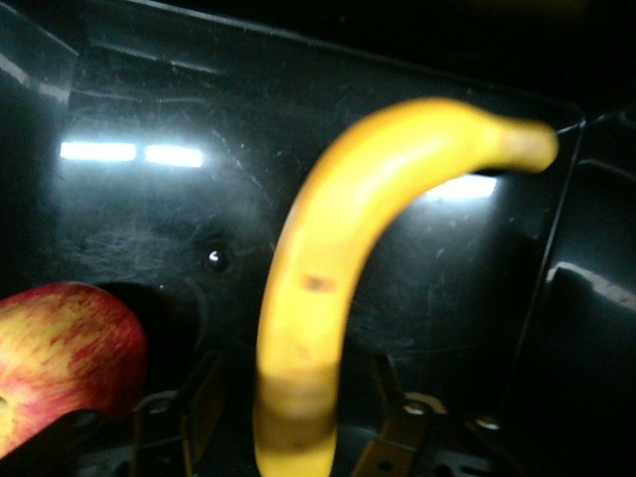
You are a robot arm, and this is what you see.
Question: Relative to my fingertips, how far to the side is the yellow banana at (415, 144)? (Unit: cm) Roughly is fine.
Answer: 4 cm right, more or less.

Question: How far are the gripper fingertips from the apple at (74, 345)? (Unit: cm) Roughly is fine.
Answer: 9 cm.

